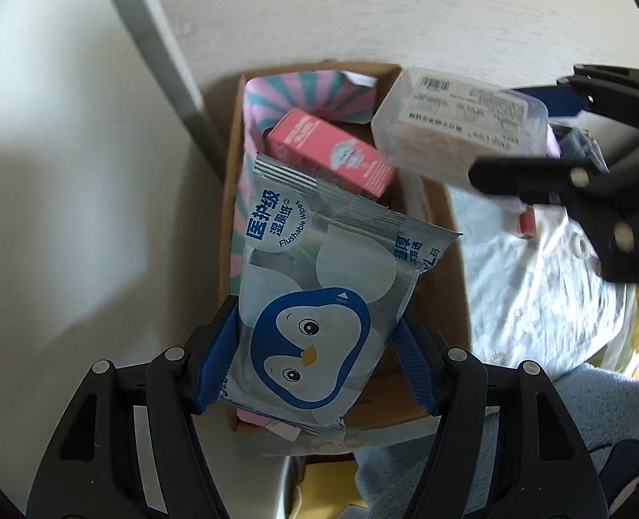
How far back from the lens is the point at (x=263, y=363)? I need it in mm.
100 mm
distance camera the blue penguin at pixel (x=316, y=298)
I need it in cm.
9.6 cm
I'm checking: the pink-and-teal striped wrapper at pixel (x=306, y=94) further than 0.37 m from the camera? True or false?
false
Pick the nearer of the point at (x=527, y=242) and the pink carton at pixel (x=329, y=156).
the pink carton at pixel (x=329, y=156)
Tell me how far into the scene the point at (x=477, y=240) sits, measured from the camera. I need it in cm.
27.9 cm
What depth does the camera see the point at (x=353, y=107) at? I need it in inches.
9.8 in
